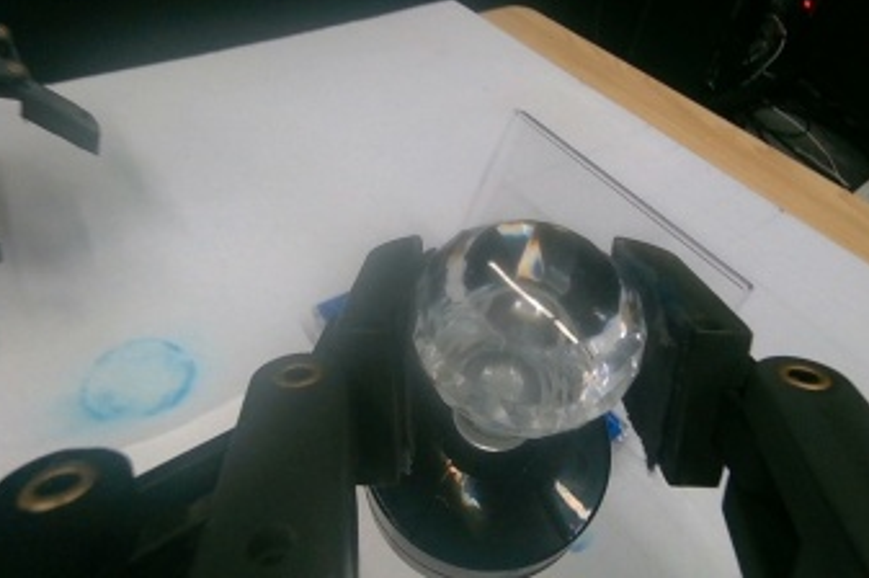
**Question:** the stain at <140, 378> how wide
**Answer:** About 1.9 in, judging by the image.

